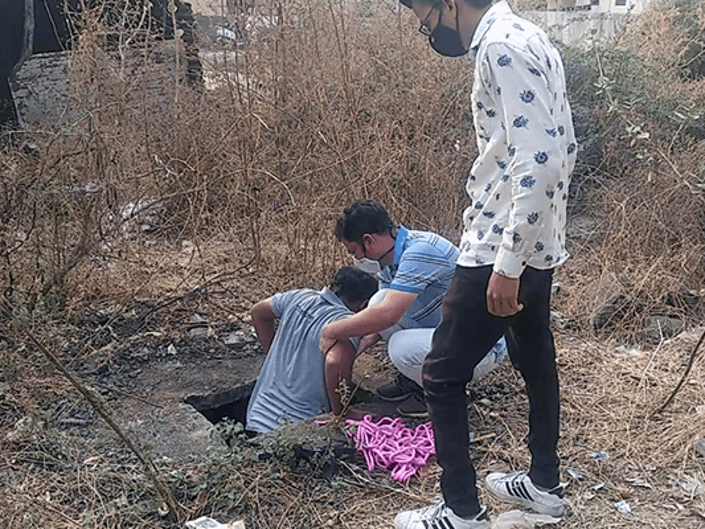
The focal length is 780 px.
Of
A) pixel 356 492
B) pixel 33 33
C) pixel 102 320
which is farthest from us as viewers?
pixel 33 33

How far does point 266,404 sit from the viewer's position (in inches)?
140

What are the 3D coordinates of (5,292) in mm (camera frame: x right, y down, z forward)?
(-1758, 144, 3977)

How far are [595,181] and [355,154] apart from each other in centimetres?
243

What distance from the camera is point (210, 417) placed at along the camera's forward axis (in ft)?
12.8

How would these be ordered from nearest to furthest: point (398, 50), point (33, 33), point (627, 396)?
point (627, 396), point (398, 50), point (33, 33)

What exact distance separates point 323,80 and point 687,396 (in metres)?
3.30

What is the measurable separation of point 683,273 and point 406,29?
311 cm

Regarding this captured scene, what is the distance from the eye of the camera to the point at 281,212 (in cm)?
493

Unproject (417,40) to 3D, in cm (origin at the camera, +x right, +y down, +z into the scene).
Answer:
(54, -186, 648)

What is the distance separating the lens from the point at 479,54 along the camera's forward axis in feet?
6.67

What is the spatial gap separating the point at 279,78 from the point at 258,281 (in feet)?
6.02

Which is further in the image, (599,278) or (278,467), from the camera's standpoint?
(599,278)

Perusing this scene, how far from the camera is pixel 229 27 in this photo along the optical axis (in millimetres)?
5948

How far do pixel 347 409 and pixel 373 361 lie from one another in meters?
0.75

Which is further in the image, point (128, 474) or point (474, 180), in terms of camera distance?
point (128, 474)

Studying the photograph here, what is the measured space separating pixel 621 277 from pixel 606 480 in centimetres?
198

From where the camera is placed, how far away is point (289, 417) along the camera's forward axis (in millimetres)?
3450

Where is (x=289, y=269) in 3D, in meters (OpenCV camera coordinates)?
(-0.38, 0.03, 4.64)

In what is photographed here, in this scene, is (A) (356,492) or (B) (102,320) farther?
(B) (102,320)

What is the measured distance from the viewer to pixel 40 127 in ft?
20.2

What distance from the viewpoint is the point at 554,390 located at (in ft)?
8.13

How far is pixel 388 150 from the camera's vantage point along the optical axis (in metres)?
4.95
